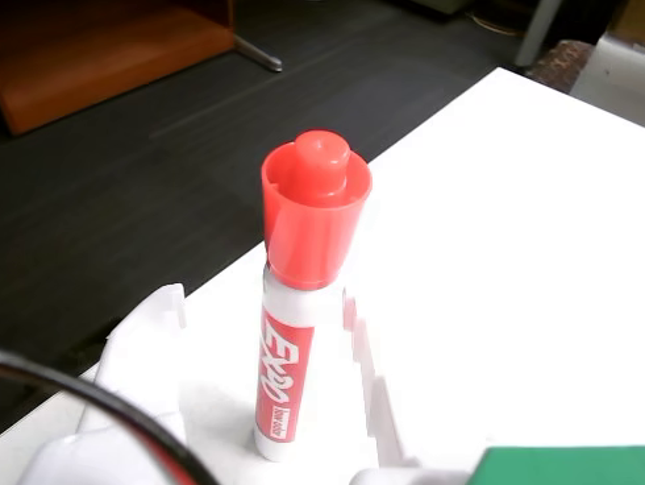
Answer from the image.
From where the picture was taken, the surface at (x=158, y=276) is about 91 cm away.
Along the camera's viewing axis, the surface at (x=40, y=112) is 115 cm out.
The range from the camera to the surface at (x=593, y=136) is 28 cm.
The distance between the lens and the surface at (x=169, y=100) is 132 cm.
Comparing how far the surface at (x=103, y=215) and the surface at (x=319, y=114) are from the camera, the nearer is the surface at (x=103, y=215).
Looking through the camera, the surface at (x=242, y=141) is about 122 cm away.
